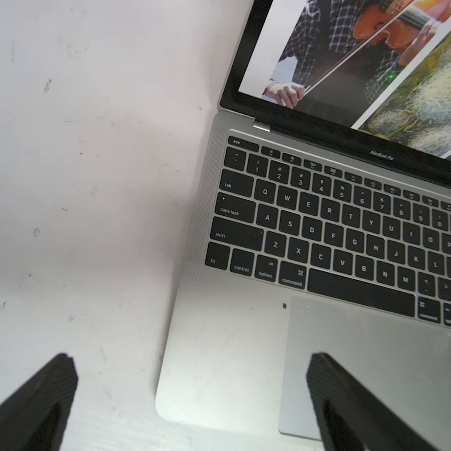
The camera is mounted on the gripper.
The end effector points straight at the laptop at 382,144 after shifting 17 cm to the right and 4 cm up.
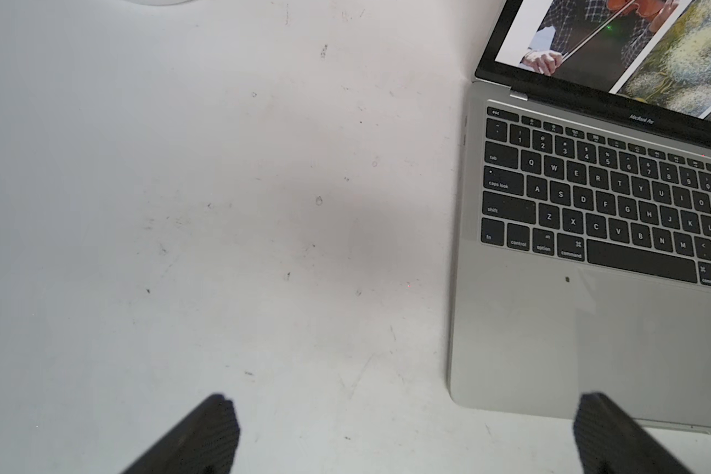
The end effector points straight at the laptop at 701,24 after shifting 20 cm to the right and 7 cm up.
